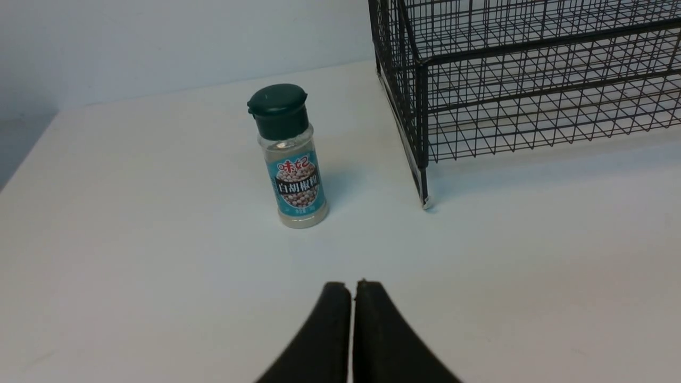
- Camera-wise, the spot at pixel (x=637, y=179) or the spot at pixel (x=410, y=289), which is closer?
- the spot at pixel (x=410, y=289)
- Distance of the spot at pixel (x=374, y=311) from the lens? Round it.
- around 10 cm
- Work out which of the spot at pixel (x=35, y=308) and the spot at pixel (x=356, y=144) is closer to the camera.
- the spot at pixel (x=35, y=308)
- Which is further into the scene, the spot at pixel (x=604, y=61) or the spot at pixel (x=180, y=252)?
- the spot at pixel (x=604, y=61)
- Any idea how far the spot at pixel (x=637, y=179) is from the spot at pixel (x=604, y=61)? Round it.
- around 17 cm
- What is the distance between the spot at pixel (x=374, y=311) and the spot at pixel (x=180, y=252), measured point to point? Round it.
- around 29 cm
